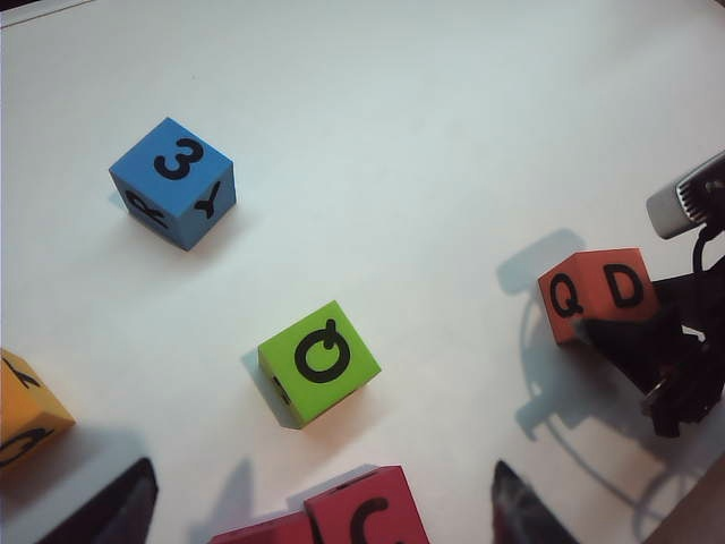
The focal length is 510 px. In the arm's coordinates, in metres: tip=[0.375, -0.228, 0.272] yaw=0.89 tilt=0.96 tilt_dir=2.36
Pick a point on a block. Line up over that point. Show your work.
Block: pixel (175, 181)
Spot straight below the gripper: (298, 506)
Offset right in the picture ≈ -0.088 m
Offset up in the picture ≈ 0.173 m
Picture right, in the arm's axes = (cos(yaw), sin(yaw)) = (cos(0.89), sin(0.89)) = (0.629, 0.777)
Picture up, in the arm's axes = (-sin(yaw), cos(yaw)) = (-0.777, 0.629)
Move = offset right × picture right + offset up × picture up = -0.088 × (0.629, 0.777) + 0.173 × (-0.777, 0.629) = (-0.190, 0.040) m
Target = tip + move = (0.375, -0.228) + (-0.190, 0.040) = (0.185, -0.188) m
Distance to move = √((-0.190)² + 0.040²) = 0.194 m
Lined up to begin with (within 0.02 m)? 0.194 ≥ 0.02, so no
